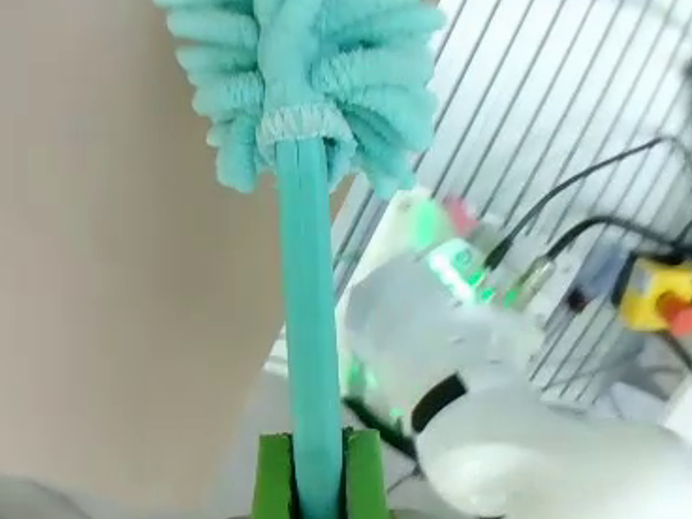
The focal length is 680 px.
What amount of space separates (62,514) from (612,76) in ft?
5.68

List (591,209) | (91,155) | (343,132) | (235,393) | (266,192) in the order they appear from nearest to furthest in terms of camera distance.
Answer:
(343,132)
(91,155)
(266,192)
(235,393)
(591,209)

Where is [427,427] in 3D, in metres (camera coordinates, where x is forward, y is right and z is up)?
(0.512, 0.064, -0.128)

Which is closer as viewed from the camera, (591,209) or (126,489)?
(126,489)

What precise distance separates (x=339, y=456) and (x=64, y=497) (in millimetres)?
1818

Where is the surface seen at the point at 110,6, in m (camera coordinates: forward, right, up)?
(0.378, -0.140, 0.155)

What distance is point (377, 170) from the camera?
14.3 centimetres

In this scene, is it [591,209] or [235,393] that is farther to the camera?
[591,209]

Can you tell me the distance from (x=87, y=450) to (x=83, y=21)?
1.149 feet

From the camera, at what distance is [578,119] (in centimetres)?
64.9

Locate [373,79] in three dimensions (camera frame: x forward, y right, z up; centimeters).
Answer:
(12.8, 0.6, 3.4)

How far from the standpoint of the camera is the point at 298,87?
12.4 centimetres

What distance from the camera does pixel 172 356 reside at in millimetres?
507

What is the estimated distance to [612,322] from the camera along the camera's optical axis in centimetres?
77.9

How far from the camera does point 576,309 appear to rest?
74.9cm

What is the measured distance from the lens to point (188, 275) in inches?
18.82

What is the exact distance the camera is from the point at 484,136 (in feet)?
2.08

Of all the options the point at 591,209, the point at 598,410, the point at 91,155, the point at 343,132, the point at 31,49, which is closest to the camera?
the point at 343,132

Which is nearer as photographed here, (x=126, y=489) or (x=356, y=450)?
(x=356, y=450)

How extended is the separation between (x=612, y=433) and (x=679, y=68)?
17.03 inches

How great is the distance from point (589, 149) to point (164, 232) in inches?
17.32

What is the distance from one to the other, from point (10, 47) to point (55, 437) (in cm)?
31.9

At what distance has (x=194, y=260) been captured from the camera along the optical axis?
47.4cm
